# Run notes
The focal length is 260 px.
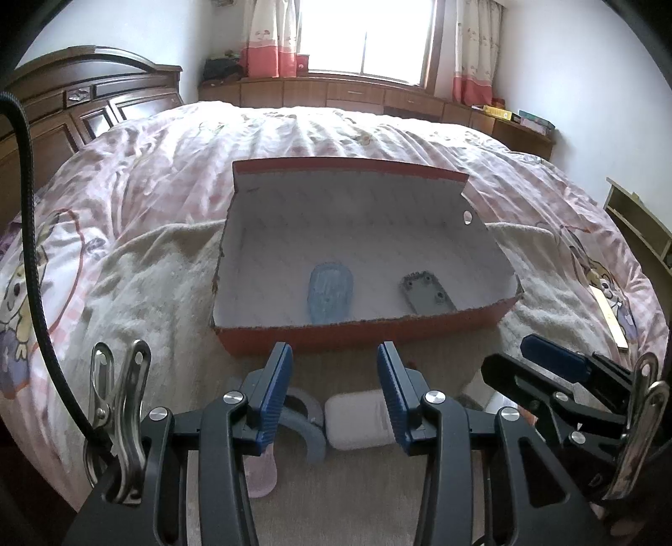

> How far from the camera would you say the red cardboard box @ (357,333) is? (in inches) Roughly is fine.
7 in
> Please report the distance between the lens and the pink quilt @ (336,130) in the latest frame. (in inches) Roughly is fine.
20 in
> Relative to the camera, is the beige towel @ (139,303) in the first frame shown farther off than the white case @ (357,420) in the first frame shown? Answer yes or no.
yes
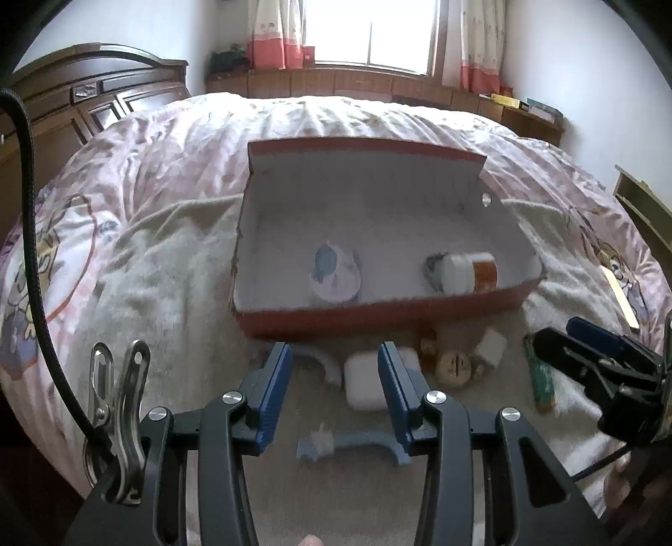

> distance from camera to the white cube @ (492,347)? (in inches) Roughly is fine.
7 in
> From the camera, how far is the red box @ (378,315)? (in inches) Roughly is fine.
7 in
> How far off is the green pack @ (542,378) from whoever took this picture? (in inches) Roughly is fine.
7 in
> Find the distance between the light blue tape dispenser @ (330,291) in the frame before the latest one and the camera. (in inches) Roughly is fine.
9 in
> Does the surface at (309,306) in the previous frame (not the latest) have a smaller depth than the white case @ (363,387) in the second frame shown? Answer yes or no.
no
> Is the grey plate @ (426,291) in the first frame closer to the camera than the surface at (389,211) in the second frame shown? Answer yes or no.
yes
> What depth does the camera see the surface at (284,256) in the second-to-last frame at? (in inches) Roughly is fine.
11 in
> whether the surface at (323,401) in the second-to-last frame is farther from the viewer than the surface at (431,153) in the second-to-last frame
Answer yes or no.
no
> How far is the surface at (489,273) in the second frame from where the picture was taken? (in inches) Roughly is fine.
7 in
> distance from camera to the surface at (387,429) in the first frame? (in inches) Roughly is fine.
6 in
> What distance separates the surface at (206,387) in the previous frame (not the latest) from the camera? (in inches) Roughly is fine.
7 in
